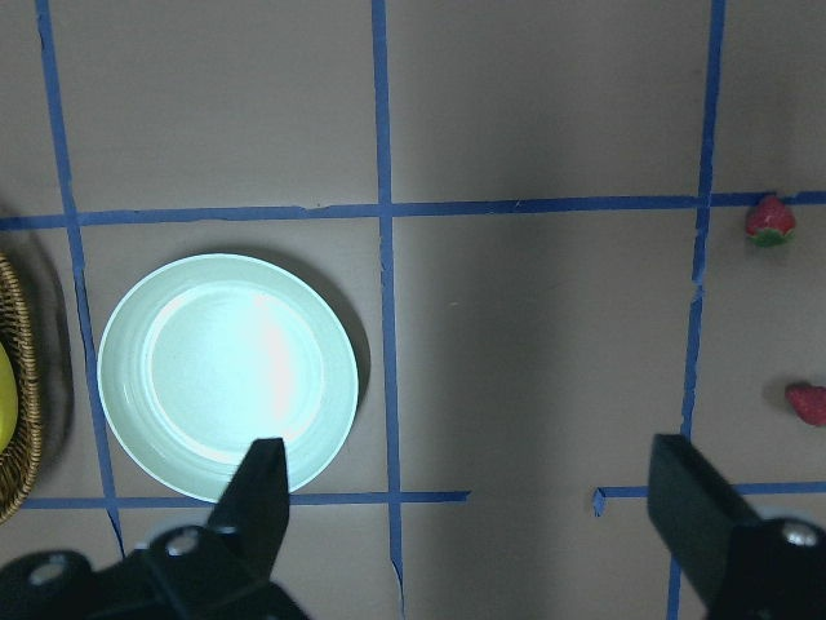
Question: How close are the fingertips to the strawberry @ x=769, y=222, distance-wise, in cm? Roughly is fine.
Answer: I'd put it at 37cm.

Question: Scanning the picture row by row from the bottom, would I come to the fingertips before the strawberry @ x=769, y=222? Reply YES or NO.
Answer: YES.

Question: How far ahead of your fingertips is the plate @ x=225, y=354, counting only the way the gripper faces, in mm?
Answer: 301mm from the fingertips.

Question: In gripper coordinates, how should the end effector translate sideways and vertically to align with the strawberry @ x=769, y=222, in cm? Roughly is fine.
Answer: Move the gripper 23cm to the right and 4cm up.

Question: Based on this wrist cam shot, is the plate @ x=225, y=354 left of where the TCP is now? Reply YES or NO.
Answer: YES

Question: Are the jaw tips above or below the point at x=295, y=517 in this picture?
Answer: The jaw tips appear above the point at x=295, y=517 in the picture.

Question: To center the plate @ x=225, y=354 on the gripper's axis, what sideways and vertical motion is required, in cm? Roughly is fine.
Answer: The sideways and vertical offset from the gripper's axis to the plate @ x=225, y=354 is 17cm to the left and 6cm down.

